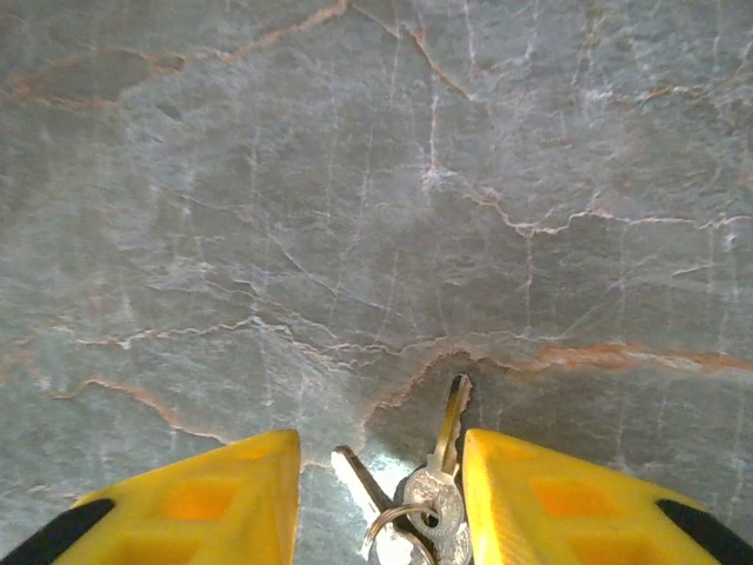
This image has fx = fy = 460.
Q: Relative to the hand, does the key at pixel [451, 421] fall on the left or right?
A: Right
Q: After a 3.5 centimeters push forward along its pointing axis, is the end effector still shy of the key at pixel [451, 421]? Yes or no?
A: No
